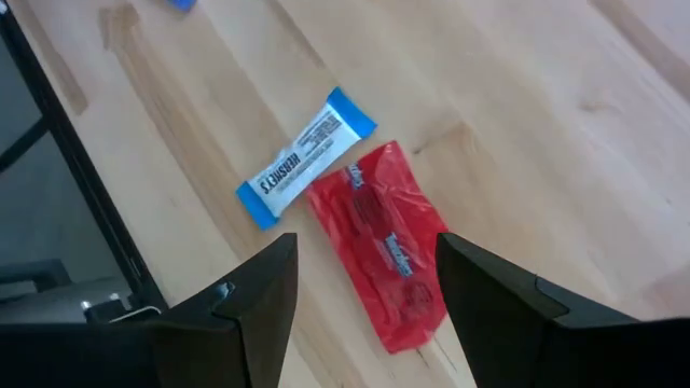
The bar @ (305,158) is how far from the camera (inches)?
Looks like 8.2 in.
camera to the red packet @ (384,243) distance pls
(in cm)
Looks like 19.8 cm.
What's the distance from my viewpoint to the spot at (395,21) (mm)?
I'd estimate 209 mm.
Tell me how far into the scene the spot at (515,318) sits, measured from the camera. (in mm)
70 mm.
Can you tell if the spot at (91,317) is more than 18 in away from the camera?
no
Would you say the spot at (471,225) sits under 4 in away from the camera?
no
